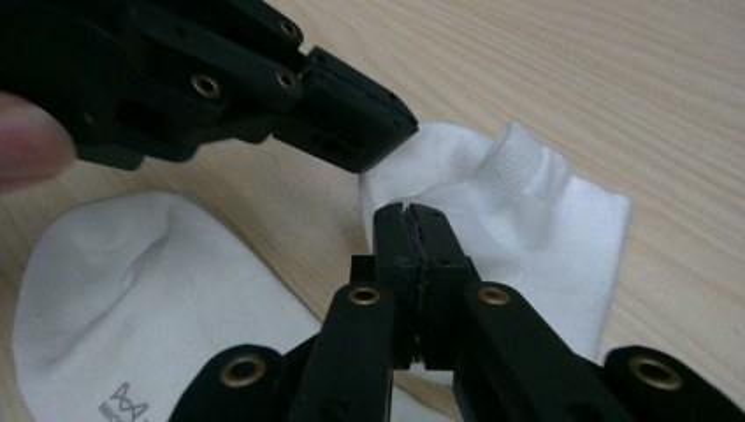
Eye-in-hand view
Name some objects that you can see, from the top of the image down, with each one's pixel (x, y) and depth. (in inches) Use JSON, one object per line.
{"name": "white sock", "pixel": [513, 204], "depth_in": 5.0}
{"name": "white sock", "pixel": [123, 301], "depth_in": 5.6}

